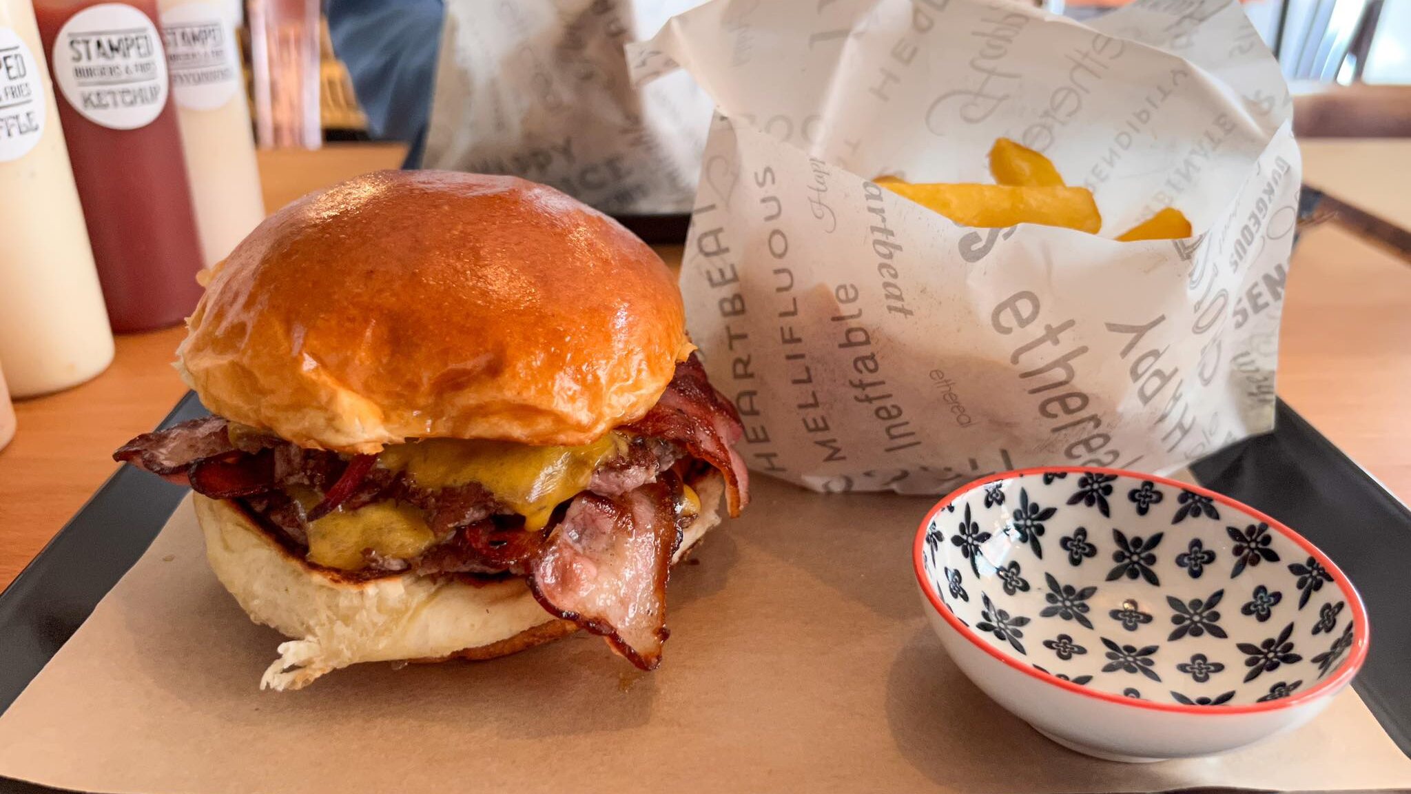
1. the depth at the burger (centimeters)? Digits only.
23.6
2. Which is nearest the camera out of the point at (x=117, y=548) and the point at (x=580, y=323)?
point at (x=580, y=323)
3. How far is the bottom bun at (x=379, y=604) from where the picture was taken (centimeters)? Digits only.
24.2
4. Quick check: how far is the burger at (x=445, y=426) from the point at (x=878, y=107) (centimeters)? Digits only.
18.0
